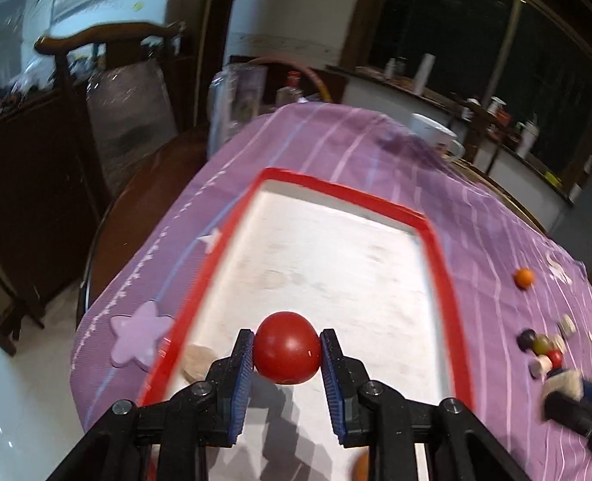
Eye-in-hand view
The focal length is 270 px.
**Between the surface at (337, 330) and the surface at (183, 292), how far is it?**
0.125 m

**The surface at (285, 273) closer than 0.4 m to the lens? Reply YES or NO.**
YES

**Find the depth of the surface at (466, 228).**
0.376 m

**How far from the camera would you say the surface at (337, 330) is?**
0.193 m

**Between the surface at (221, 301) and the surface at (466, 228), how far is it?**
0.389 m

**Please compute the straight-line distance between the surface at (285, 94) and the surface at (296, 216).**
0.441 m

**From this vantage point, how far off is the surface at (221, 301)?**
0.192 m

